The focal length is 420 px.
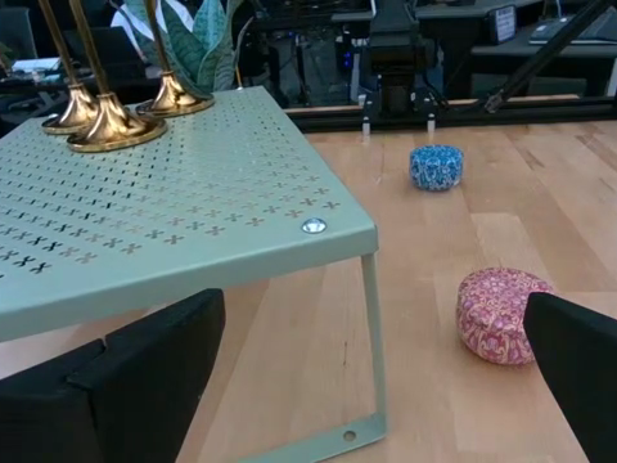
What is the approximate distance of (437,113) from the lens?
2.366 feet

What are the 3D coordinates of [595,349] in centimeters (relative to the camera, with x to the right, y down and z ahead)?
(5.6, 2.3, 7.7)

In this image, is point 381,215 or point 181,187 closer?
point 181,187

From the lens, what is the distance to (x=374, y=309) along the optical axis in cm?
18.7

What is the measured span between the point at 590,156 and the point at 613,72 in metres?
0.503

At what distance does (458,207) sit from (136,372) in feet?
1.431

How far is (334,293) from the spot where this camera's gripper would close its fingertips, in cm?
24.5

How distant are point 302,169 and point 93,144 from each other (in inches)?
6.47

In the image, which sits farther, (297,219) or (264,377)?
(264,377)

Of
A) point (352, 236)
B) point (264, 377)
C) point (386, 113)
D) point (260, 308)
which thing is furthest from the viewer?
point (386, 113)

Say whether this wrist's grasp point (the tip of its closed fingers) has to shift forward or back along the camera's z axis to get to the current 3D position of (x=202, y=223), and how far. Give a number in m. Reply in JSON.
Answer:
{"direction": "forward", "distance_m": 0.070}

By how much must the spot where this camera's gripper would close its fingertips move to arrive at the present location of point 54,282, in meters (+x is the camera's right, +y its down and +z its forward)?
(-0.106, -0.002, 0.043)

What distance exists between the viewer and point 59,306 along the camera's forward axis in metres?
0.144

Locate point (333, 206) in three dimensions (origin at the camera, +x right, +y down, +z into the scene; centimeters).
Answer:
(1.1, -1.1, 17.7)

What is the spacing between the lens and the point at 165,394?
0.266ft

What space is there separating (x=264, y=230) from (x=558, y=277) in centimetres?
28.5

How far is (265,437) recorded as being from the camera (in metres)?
0.242

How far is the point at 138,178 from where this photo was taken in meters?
0.235

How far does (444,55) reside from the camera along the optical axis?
1.061 meters

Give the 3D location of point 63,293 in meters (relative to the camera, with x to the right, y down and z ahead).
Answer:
(-0.083, 0.021, 0.145)

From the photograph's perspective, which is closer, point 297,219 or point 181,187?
point 297,219

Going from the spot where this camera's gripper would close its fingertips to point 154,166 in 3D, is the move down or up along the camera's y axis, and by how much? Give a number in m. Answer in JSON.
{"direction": "up", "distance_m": 0.058}

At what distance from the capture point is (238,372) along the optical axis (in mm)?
288

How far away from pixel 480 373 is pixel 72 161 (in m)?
0.296

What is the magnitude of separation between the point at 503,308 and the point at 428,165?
259 millimetres

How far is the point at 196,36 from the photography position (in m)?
0.527

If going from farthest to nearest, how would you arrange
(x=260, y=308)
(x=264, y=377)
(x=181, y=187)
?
(x=260, y=308), (x=264, y=377), (x=181, y=187)
